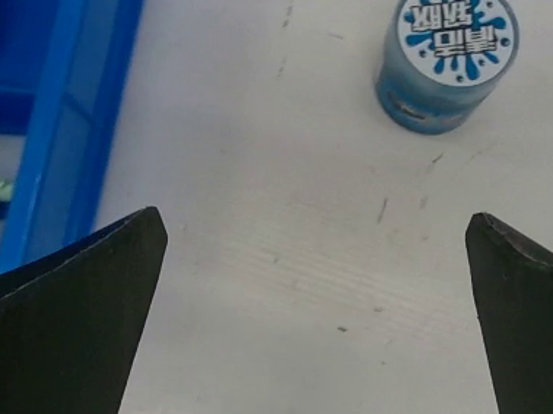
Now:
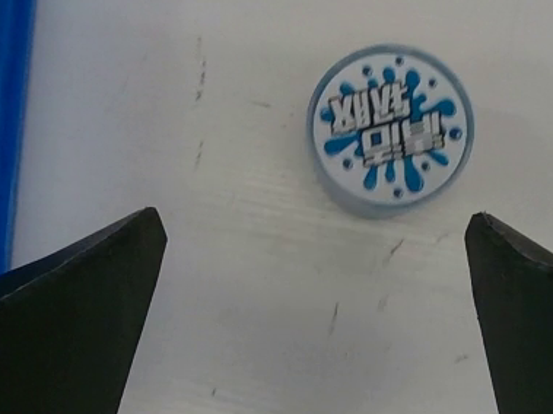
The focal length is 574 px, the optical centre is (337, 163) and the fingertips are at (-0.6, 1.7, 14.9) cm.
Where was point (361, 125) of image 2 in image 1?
[434, 27]
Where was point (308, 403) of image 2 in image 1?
[356, 276]
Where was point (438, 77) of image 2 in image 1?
[494, 1]
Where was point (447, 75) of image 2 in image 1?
[500, 0]
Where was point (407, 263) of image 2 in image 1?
[446, 172]
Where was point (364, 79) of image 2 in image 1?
out of view
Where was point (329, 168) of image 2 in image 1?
[408, 54]
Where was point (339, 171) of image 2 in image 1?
[416, 58]
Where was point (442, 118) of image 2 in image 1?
[496, 30]
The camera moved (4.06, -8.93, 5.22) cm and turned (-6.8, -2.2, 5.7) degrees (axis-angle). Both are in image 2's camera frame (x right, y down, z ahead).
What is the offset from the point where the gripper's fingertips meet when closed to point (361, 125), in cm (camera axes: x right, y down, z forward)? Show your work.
Same point in image 1: (434, 27)
Lens distortion: small
With the camera's turn undone = (434, 27) rotated by (6.8, 2.2, -5.7) degrees = (443, -59)
Disparity in y = -59 - 125 = -184 px
Pixels from centre = -59 - 163 = -222 px
Depth = (focal length * move down - pixels from centre * move ahead) / disparity = (574 * (-8.93) - (-222) * 5.22) / (-184) = (-5125.82 - (-1158.84)) / (-184) = -3966.98 / (-184) = 21.6 cm
Right of the camera = (x - centre x) * depth / focal length = (361 - 337) * 21.6 / 574 = 0.9 cm
Down from the camera = (y - centre y) * depth / focal length = (125 - 163) * 21.6 / 574 = -1.4 cm
From the fingertips = (right, down, depth) - fingertips = (0.9, -1.4, 21.6) - (-0.6, 1.7, 14.9) = (1.5, -3.1, 6.7) cm
Would closing now pinch that exact spot? no
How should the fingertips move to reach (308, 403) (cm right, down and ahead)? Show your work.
Same point in image 1: (356, 276)
Lens distortion: small
With the camera's turn undone = (356, 276) rotated by (6.8, 2.2, -5.7) degrees = (385, 203)
Disparity in y = 203 - 403 = -200 px
Pixels from centre = 203 - 163 = 40 px
Depth = (focal length * move down - pixels from centre * move ahead) / disparity = (574 * (-8.93) - 40 * 5.22) / (-200) = (-5125.82 - 208.8) / (-200) = -5334.62 / (-200) = 26.7 cm
Right of the camera = (x - centre x) * depth / focal length = (308 - 337) * 26.7 / 574 = -1.3 cm
Down from the camera = (y - centre y) * depth / focal length = (403 - 163) * 26.7 / 574 = 11.2 cm
From the fingertips = (right, down, depth) - fingertips = (-1.3, 11.2, 26.7) - (-0.6, 1.7, 14.9) = (-0.7, 9.5, 11.8) cm
Would closing now pinch that exact spot? no
